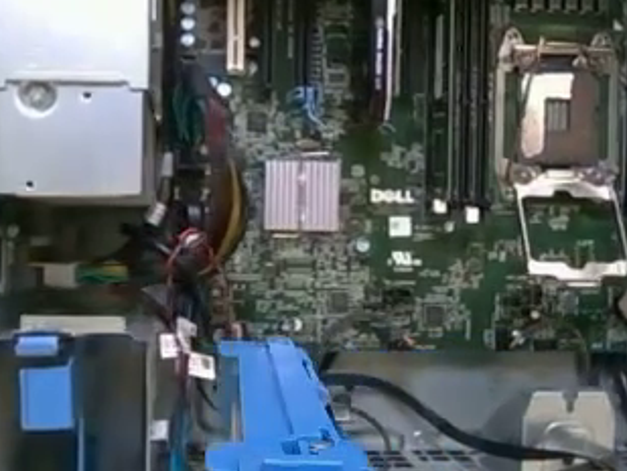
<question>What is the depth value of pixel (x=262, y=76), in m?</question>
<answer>~0.483m</answer>
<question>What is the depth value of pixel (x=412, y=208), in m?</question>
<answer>~0.502m</answer>
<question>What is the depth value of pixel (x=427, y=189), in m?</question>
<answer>~0.501m</answer>
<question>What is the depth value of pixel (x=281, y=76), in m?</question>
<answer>~0.489m</answer>
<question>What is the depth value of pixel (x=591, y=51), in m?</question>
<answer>~0.515m</answer>
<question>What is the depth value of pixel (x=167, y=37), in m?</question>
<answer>~0.448m</answer>
